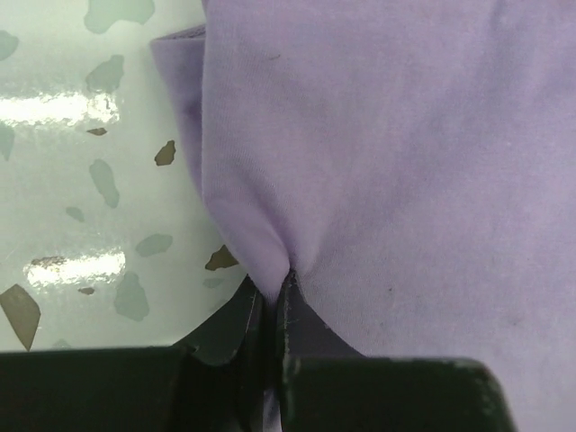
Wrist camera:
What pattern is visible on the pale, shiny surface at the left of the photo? Irregular brown and grey-green flecks
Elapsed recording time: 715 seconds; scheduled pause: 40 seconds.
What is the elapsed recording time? The elapsed recording time is 715 seconds.
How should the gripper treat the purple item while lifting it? Hold firmly and lift slowly
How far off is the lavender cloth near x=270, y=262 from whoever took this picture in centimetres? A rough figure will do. Depth: 13 cm.
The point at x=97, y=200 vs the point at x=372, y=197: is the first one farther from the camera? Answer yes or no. No.
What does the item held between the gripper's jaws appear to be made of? Soft woven or knitted fabric
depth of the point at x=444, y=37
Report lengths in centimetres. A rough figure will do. Roughly 14 cm from the viewpoint.
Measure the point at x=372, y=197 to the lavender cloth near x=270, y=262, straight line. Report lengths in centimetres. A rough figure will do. roughly 5 cm
